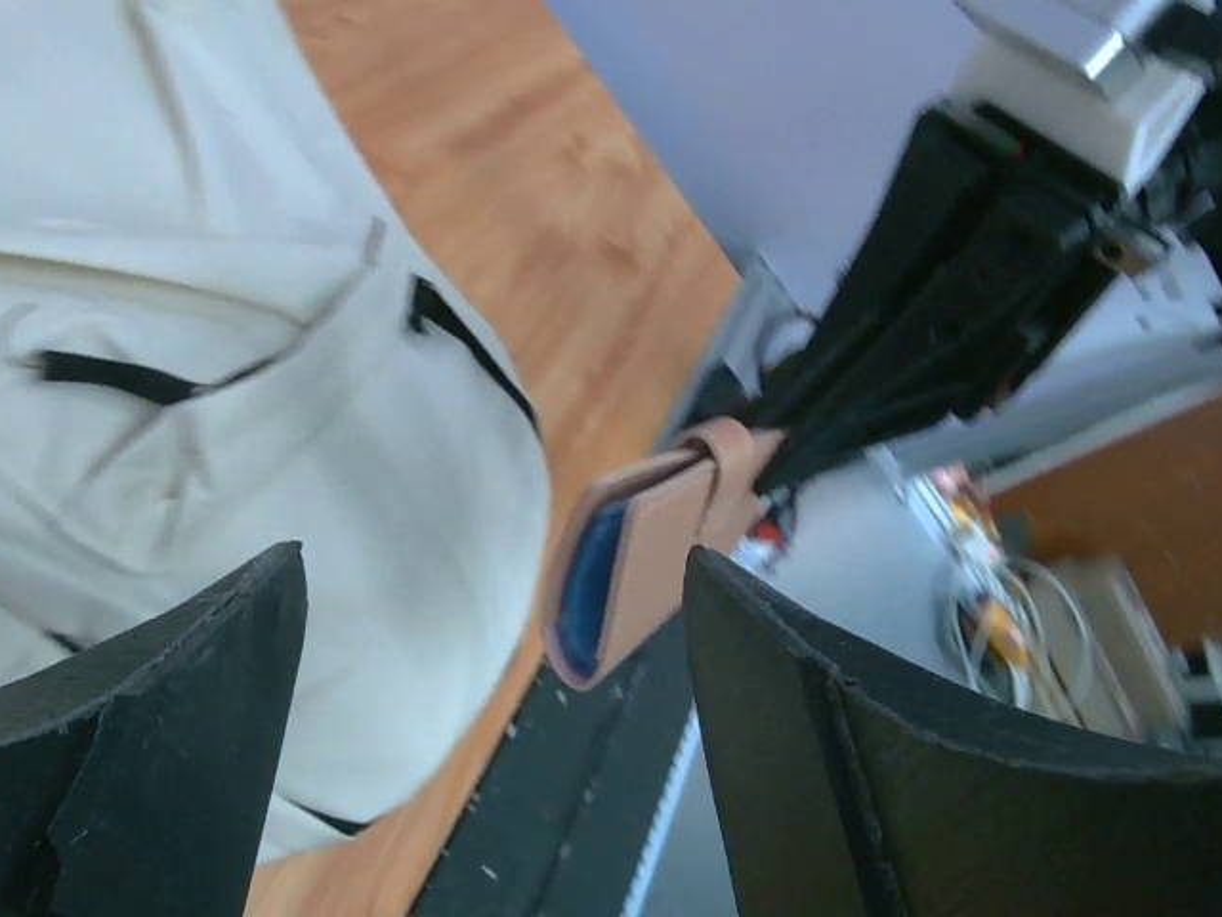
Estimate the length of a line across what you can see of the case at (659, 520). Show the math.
True span ≈ 9.4 cm
Edge pixels: (546, 646), (743, 429)
Span in the image = √((743 − 546)² + (646 − 429)²) = 293 px
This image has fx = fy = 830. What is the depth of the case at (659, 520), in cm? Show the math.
Distance = focal length × true span ÷ span in the image = 830 × 9.4 ÷ 293 = 26.6 cm
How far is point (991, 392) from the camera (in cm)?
28.1
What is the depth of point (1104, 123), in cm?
21.3
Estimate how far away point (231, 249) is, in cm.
31.8
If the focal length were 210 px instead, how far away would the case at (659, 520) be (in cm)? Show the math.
Distance = focal length × true span ÷ span in the image = 210 × 9.4 ÷ 293 = 6.7 cm
